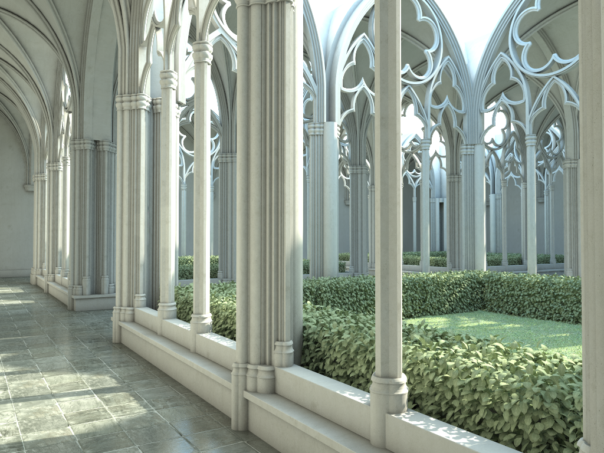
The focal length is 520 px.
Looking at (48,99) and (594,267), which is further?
(48,99)

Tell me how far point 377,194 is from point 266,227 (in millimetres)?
1492

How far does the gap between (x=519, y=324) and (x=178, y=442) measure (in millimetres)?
7502

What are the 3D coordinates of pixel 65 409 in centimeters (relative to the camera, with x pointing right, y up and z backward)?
(-237, -182, -523)

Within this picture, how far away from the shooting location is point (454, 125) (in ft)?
42.4

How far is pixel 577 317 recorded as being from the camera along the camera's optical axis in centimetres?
989

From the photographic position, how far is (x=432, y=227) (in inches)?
1217

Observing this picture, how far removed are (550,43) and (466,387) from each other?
14547 mm

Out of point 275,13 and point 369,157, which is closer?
point 275,13

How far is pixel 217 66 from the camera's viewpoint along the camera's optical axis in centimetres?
1449

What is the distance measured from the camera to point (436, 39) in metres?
12.6

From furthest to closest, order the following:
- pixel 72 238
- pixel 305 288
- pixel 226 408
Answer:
pixel 72 238 > pixel 305 288 > pixel 226 408

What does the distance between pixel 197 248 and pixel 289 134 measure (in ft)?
7.31

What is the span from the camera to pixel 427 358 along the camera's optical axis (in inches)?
144

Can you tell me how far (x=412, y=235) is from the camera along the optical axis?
35.8 metres

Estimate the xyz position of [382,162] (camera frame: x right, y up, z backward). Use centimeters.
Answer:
(53, 42, -344)

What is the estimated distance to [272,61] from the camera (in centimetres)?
469

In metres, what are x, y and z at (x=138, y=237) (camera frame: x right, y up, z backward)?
(-2.65, -0.18, -8.50)

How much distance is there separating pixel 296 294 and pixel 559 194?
28682 mm

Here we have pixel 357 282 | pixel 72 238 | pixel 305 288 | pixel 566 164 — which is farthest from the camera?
pixel 566 164

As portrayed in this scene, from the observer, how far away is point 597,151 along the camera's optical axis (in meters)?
2.22

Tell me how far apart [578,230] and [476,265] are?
4700mm

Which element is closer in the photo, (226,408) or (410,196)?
(226,408)
